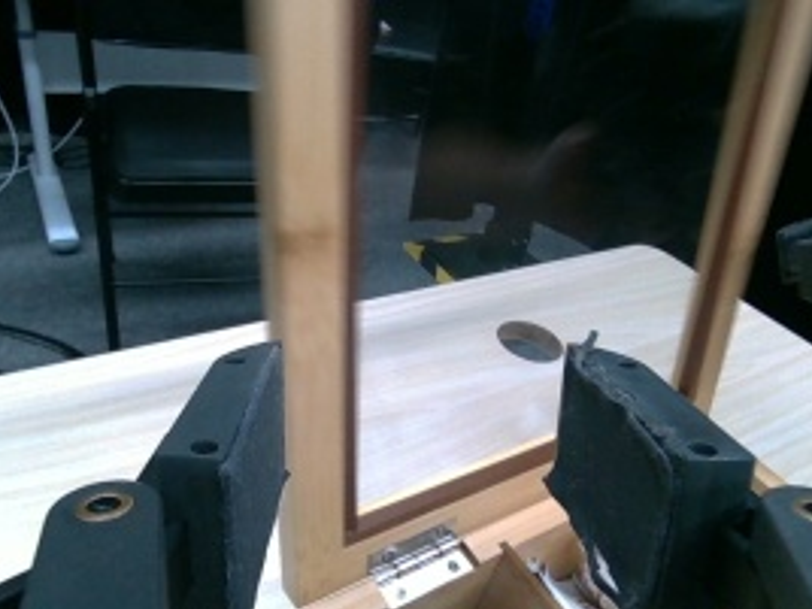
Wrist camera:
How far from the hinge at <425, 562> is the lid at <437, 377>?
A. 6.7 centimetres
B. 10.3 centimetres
A
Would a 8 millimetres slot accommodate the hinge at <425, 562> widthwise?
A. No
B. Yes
A
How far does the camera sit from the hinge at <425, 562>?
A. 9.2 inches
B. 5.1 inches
A
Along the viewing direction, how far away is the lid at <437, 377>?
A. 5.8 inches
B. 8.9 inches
B
